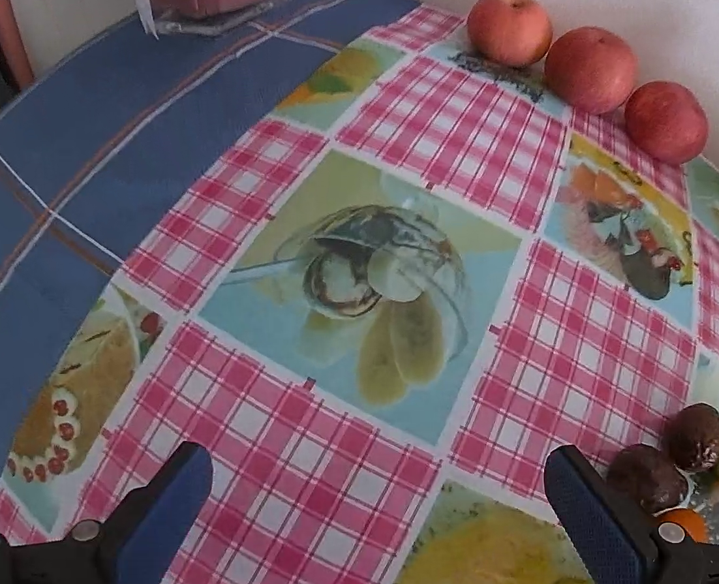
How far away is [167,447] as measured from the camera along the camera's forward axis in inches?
5.00

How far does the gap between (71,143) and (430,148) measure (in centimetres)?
22.4

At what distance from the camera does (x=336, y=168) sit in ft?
0.628

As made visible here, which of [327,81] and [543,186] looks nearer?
[543,186]

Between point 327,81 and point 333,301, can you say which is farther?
point 327,81

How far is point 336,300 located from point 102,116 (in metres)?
0.210

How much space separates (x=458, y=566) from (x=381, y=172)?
6.93 inches

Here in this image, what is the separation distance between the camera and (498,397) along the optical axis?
0.147 m

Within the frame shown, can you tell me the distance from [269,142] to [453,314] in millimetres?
129

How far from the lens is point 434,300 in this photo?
0.534 ft

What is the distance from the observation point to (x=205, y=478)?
9.3 centimetres

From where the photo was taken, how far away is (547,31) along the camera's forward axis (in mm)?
232

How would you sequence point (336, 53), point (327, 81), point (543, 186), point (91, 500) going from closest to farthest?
point (91, 500) < point (543, 186) < point (327, 81) < point (336, 53)

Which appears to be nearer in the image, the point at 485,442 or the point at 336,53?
the point at 485,442

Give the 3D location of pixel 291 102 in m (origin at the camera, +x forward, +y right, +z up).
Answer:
(0.215, -0.040, 0.111)

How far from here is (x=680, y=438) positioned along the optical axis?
0.408 ft

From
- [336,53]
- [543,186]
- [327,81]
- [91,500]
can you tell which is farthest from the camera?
[336,53]

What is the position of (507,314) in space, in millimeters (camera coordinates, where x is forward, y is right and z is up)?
(162, 63, -9)

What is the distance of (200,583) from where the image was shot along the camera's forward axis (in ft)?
0.344

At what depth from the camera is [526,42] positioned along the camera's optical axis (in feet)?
0.777

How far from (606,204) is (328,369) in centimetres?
18.2

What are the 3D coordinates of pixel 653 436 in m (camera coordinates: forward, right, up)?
(0.142, 0.138, -0.065)

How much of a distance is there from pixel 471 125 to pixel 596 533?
21.1 cm
